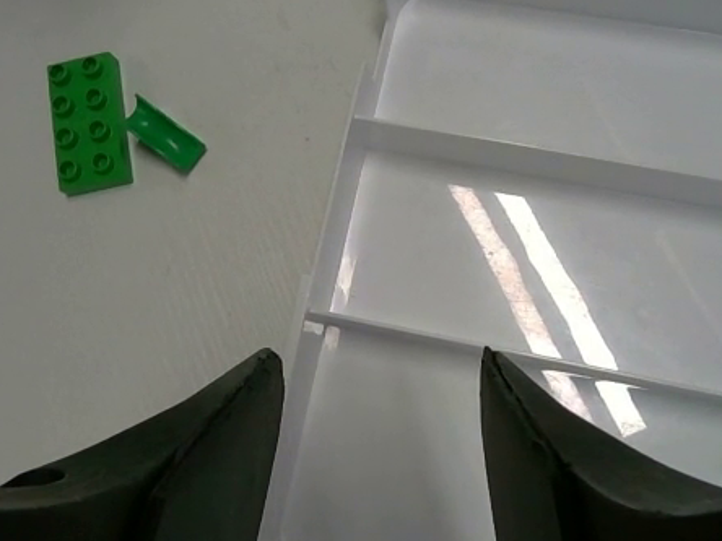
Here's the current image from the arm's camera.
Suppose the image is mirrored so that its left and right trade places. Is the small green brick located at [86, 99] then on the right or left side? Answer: right
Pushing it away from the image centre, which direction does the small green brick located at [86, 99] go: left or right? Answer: left
